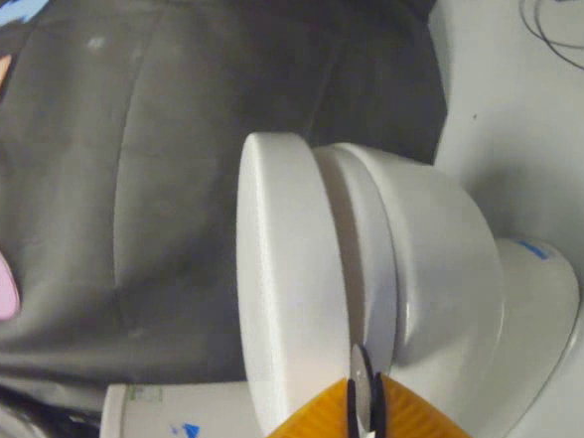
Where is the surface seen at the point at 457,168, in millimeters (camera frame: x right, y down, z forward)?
(319, -124, 579)

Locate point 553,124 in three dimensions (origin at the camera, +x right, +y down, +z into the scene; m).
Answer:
(0.372, -0.182, 0.351)

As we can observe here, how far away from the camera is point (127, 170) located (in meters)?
0.579

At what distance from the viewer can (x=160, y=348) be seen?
0.737 m

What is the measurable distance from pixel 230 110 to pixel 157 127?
0.143 m

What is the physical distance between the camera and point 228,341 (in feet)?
2.546

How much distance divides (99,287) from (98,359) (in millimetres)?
272

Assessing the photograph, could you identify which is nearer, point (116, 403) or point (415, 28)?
point (116, 403)

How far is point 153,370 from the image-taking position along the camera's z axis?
75.3 cm

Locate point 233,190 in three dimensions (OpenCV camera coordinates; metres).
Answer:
(-0.117, -0.067, 0.642)

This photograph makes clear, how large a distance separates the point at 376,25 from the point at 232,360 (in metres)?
1.010

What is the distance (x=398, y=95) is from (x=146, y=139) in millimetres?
510

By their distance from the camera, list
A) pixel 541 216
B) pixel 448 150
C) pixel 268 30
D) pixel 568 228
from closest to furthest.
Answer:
pixel 568 228 → pixel 541 216 → pixel 268 30 → pixel 448 150

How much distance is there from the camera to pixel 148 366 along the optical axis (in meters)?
0.746

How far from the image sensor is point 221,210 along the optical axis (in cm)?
65.3

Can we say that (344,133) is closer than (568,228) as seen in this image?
No

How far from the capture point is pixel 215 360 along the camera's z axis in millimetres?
783

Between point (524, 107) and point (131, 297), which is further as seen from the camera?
point (131, 297)

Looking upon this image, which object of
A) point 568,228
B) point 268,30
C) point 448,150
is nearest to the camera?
point 568,228

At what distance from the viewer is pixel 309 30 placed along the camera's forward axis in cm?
54.9

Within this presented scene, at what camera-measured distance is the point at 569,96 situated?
0.315 meters

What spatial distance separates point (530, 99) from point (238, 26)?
1.762ft

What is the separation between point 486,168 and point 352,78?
1.079 feet
